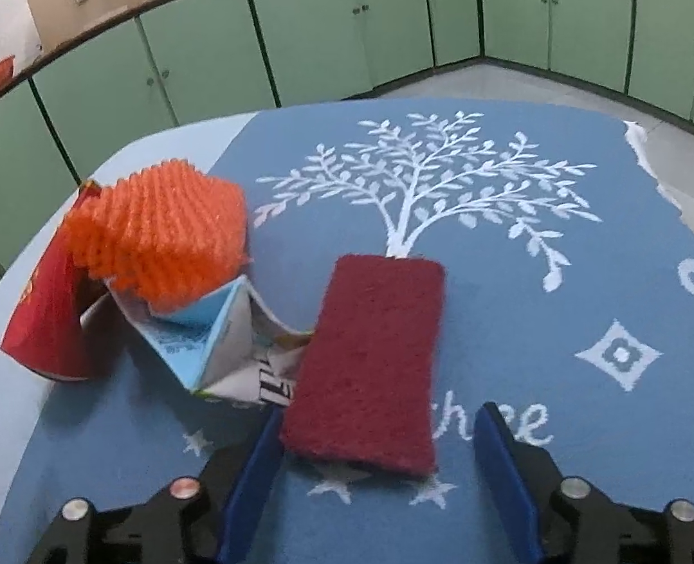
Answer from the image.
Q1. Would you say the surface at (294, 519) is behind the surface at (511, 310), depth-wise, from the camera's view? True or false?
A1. False

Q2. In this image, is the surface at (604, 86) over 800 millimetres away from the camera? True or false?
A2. True

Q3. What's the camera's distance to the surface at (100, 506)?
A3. Around 114 millimetres

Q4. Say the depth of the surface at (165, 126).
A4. Around 1292 millimetres

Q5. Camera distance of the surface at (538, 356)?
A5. Around 125 millimetres

